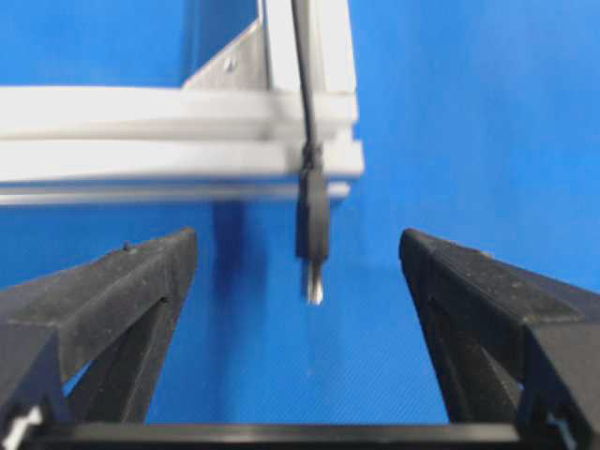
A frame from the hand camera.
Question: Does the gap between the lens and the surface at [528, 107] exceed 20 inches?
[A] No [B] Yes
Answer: A

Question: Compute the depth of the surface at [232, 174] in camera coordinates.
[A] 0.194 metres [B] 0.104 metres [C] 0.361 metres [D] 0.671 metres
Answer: A

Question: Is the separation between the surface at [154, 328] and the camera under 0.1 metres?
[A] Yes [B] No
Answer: B

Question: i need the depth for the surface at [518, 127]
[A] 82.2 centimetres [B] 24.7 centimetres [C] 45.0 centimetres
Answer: B

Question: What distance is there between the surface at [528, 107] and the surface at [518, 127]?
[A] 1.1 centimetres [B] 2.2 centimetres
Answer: A

